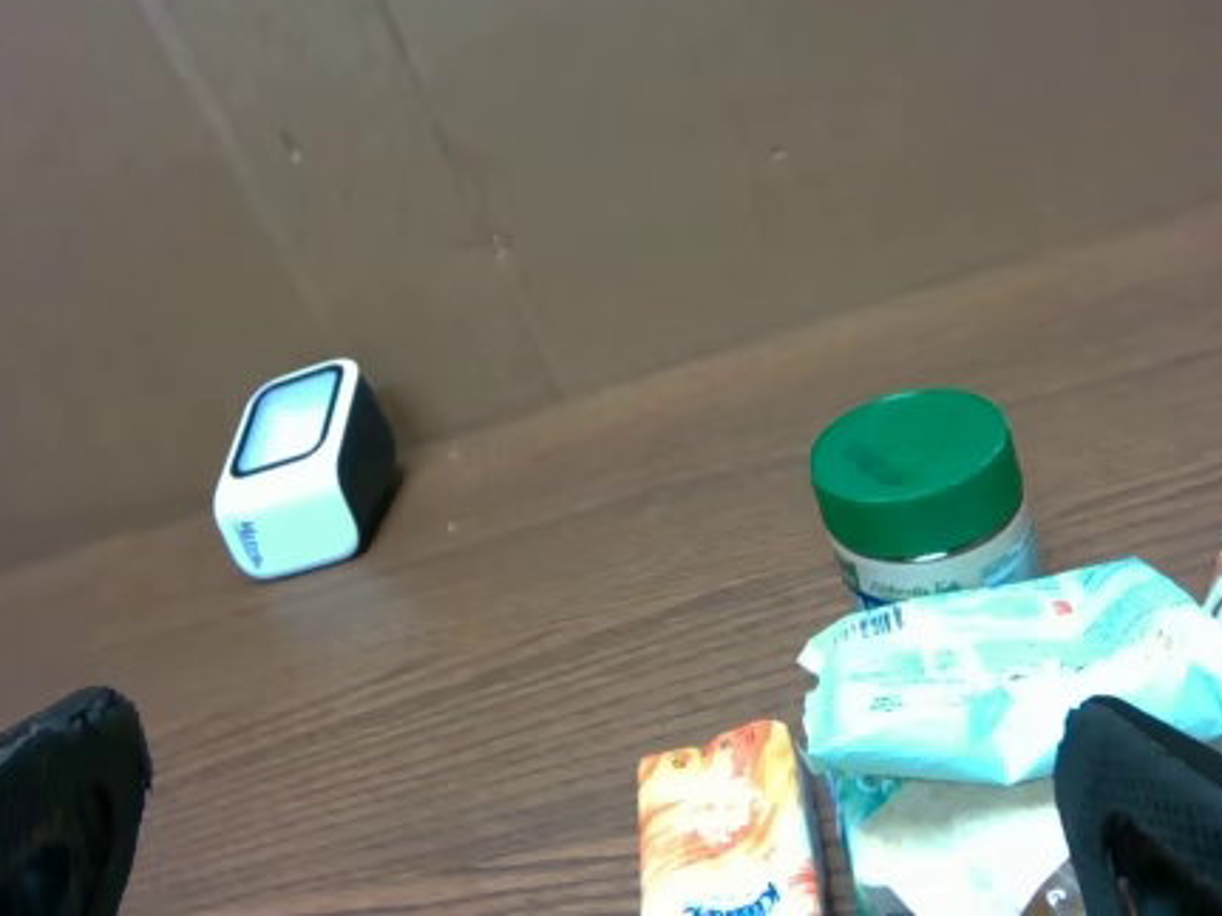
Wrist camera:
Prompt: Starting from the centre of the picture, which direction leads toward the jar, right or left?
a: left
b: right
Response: b

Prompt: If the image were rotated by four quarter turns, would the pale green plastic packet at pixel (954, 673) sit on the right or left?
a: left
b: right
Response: b

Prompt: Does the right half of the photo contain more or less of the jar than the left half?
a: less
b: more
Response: b

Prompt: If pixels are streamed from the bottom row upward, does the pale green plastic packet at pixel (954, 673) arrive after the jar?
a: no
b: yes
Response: a

